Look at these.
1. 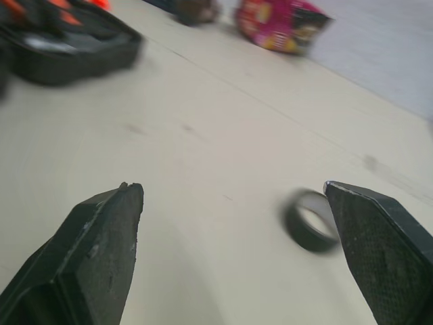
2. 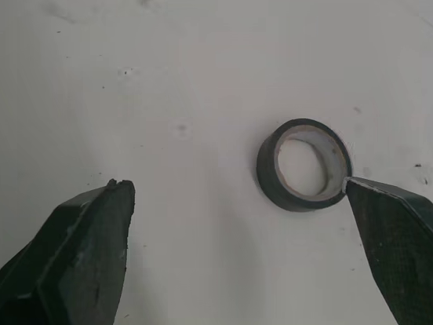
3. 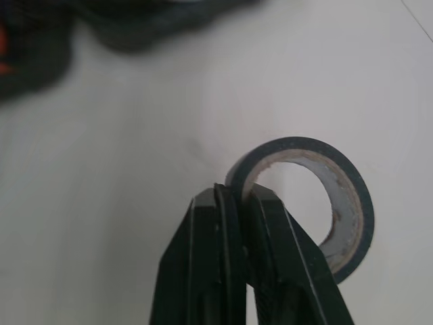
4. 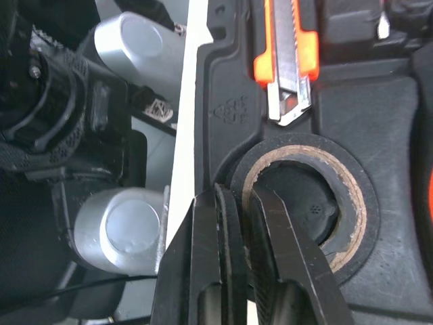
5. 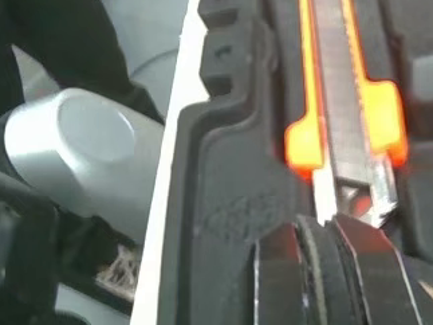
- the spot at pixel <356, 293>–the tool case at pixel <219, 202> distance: 53 mm.
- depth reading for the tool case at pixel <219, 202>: 119 mm.
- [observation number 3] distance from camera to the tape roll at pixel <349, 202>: 89 mm.
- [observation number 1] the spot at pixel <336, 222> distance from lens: 93 mm.
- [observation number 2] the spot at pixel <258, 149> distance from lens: 180 mm.
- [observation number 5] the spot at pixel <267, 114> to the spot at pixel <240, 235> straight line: 34 mm.
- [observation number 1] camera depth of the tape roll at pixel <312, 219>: 206 mm.
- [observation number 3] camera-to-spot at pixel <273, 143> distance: 87 mm.
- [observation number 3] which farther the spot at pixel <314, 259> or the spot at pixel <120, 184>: The spot at pixel <120, 184>.
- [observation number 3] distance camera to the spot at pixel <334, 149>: 88 mm.
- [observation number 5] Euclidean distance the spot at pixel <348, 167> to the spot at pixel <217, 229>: 33 mm.
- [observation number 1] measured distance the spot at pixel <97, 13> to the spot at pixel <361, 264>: 380 mm.
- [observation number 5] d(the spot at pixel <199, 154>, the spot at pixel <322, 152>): 29 mm.
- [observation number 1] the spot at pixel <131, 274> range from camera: 84 mm.
